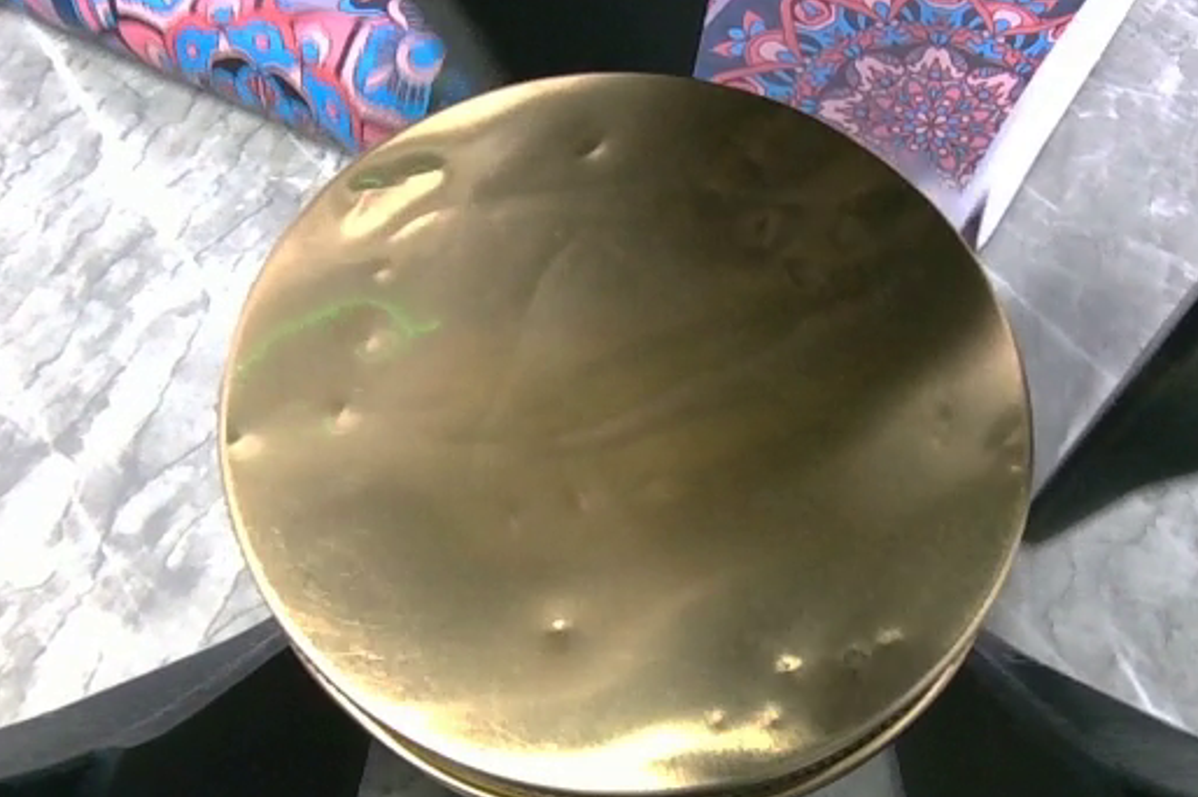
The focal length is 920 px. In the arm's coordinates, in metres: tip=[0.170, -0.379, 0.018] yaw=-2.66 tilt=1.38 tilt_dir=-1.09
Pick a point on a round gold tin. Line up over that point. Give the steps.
Round gold tin: pixel (630, 441)
Going straight down, the gripper lands at: (636, 601)
Gap right in the picture ~ 0.002 m
Gap up in the picture ~ -0.010 m (as if seen from straight overhead; perspective puts the point's pixel above the landing spot)
Picture right, in the arm's axes = (cos(yaw), sin(yaw)) = (cos(-2.66), sin(-2.66)) = (-0.886, -0.463)
Picture up, in the arm's axes = (-sin(yaw), cos(yaw)) = (0.463, -0.886)
Move = gap right * picture right + gap up * picture up = 0.002 * (-0.886, -0.463) + (-0.010) * (0.463, -0.886) = (-0.006, 0.008) m
Goal = tip + move = (0.170, -0.379) + (-0.006, 0.008) = (0.164, -0.371) m
Length of the move = sqrt((-0.006)**2 + 0.008**2) = 0.010 m
Lined up already (within 0.02 m)? 0.010 < 0.02, so yes
